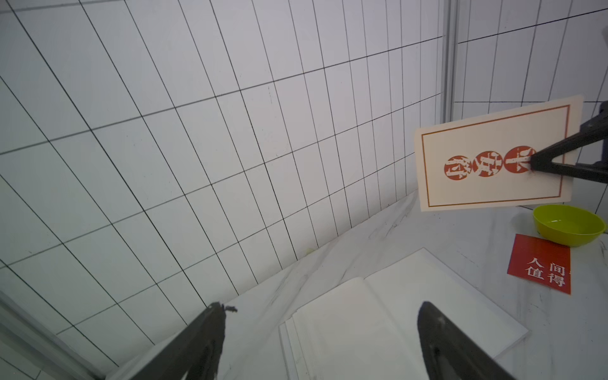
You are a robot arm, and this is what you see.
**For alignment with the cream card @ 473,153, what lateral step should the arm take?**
That's 0.171 m right.

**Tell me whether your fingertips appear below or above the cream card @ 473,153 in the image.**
The fingertips appear below the cream card @ 473,153 in the image.

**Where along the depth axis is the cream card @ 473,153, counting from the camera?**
The cream card @ 473,153 sits about 0.227 m away.

